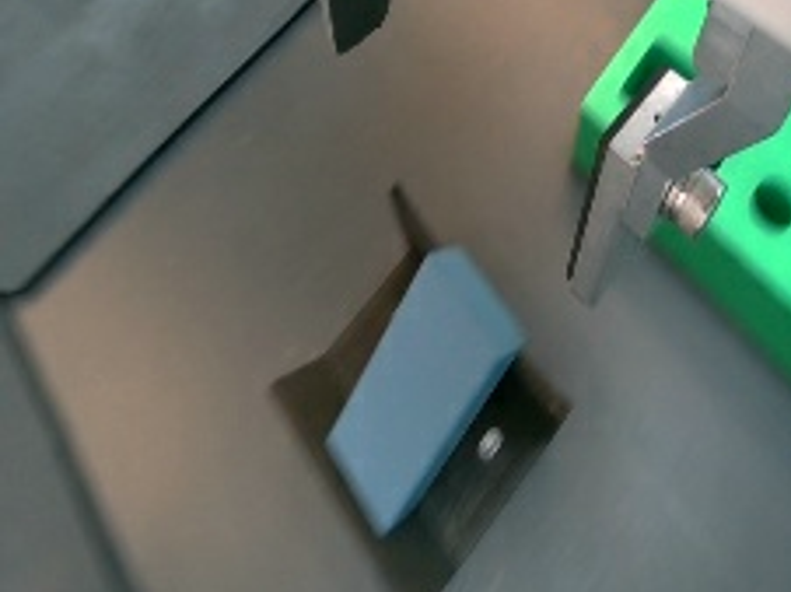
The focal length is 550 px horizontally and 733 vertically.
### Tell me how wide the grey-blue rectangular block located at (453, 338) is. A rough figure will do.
about 5 centimeters

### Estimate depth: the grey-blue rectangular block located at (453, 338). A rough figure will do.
about 25 centimeters

